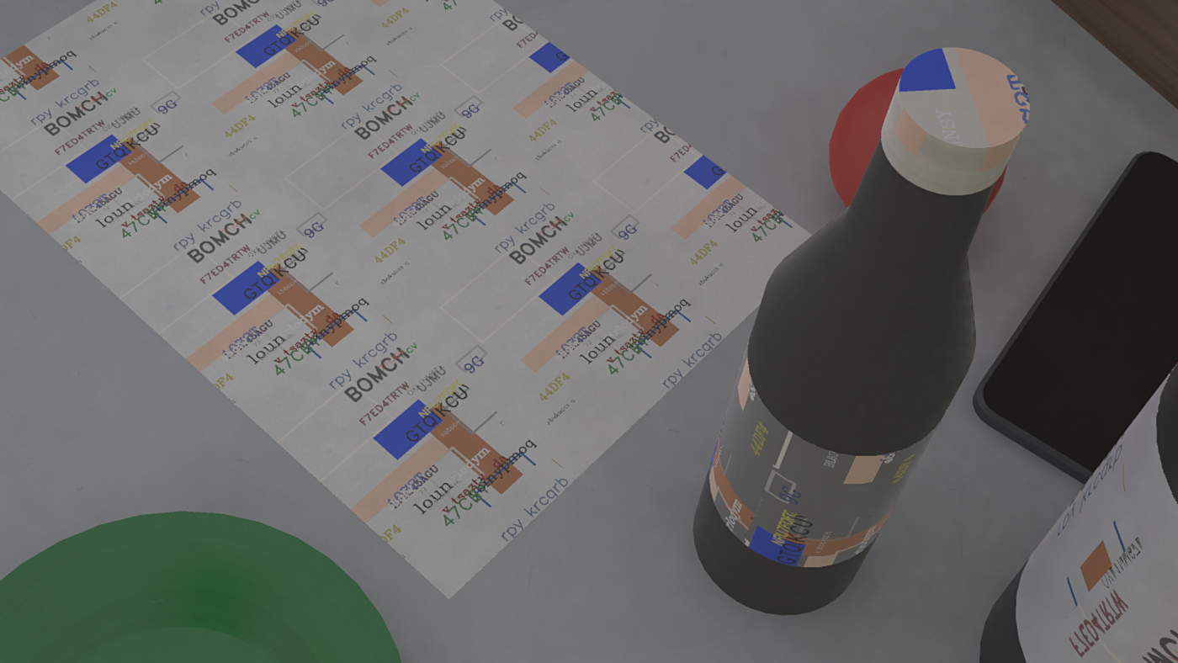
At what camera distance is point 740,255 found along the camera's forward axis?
60.9 centimetres

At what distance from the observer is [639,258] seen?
0.604m

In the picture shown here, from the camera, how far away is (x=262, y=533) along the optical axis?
1.660ft

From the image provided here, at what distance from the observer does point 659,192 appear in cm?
62.3

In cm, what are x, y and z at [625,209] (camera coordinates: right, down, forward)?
(1.5, -4.8, 61.6)

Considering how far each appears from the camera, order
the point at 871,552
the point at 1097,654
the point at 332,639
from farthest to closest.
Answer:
the point at 871,552 > the point at 332,639 > the point at 1097,654

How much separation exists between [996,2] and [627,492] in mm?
304

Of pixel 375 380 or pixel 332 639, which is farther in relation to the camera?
pixel 375 380

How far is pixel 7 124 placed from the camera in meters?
0.614

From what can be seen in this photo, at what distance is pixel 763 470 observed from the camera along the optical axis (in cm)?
45.9

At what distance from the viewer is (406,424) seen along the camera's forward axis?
0.556m

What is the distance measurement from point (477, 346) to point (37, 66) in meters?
0.223

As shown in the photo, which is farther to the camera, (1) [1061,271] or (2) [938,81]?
(1) [1061,271]

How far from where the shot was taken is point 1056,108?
2.181 ft

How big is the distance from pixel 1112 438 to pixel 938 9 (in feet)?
0.734

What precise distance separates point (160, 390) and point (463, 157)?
0.504ft

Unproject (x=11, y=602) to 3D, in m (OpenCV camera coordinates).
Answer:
(-0.182, 0.085, 0.489)
